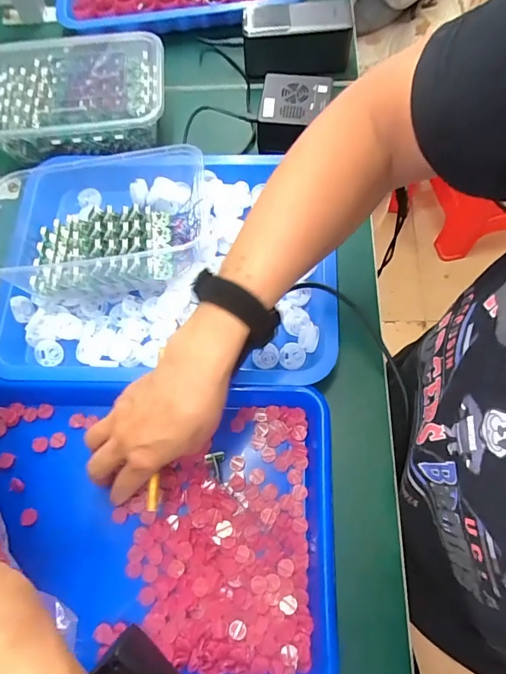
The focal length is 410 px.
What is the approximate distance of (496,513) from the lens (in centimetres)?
20.4

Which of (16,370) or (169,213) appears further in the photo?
(169,213)

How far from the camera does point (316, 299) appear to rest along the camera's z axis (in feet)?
1.366

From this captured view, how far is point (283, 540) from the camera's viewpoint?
32.1 cm

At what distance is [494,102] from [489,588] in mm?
262

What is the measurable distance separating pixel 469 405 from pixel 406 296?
1042 mm

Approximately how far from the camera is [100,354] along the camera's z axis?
40.0 cm

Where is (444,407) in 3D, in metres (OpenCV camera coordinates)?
(0.124, 0.047, 0.258)

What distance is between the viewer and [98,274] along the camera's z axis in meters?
0.404

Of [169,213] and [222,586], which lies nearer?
[222,586]

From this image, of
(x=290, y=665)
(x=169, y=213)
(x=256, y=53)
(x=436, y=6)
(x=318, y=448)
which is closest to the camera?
(x=290, y=665)

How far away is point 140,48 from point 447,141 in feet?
1.357

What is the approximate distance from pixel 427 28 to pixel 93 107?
0.806m

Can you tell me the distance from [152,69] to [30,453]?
443mm

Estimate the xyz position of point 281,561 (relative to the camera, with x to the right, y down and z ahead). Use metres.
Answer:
(0.023, 0.186, 0.314)

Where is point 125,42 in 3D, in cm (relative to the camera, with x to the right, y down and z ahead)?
(-14.4, -32.7, 50.6)

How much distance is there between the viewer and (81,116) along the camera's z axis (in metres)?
0.470

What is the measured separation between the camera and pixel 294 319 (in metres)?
0.407

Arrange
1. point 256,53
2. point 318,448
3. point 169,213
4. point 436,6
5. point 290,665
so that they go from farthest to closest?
point 436,6, point 256,53, point 169,213, point 318,448, point 290,665

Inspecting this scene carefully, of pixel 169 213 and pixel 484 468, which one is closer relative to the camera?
pixel 484 468

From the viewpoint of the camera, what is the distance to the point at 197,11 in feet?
1.876

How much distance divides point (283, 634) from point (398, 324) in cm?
105.5

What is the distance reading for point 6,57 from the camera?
50.5cm
